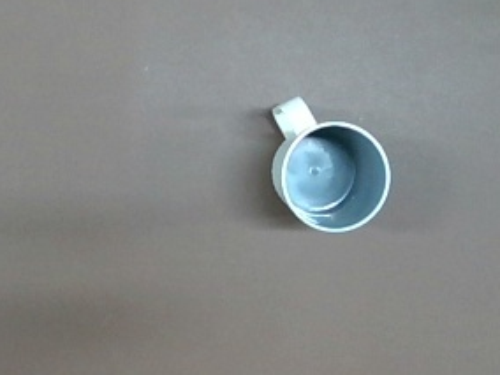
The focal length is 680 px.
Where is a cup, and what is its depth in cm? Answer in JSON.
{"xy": [328, 164], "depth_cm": 59.1}
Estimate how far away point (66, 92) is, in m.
0.598
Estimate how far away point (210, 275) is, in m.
0.615
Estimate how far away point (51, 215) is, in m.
0.611
